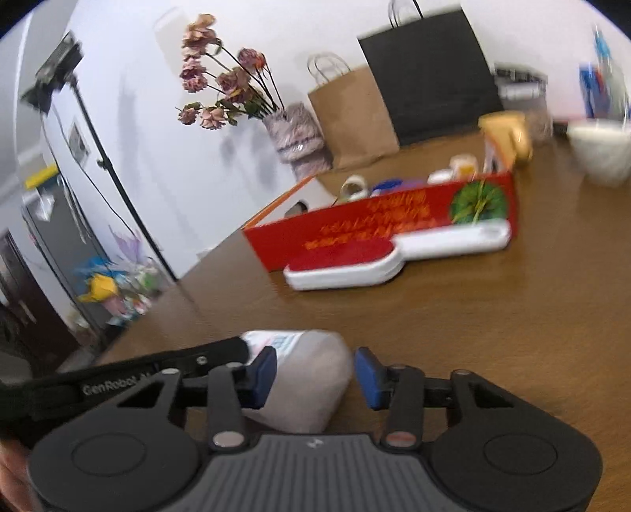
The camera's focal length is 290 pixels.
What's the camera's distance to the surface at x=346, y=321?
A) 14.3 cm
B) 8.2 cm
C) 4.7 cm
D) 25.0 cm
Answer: D)
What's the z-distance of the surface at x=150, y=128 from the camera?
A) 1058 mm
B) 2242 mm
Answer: A)
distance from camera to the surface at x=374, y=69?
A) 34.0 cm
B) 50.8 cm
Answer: B)
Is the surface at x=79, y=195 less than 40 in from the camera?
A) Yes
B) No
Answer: B)
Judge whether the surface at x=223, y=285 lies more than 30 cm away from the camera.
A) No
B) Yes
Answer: B)
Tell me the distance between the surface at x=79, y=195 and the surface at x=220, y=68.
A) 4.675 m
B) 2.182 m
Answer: B)
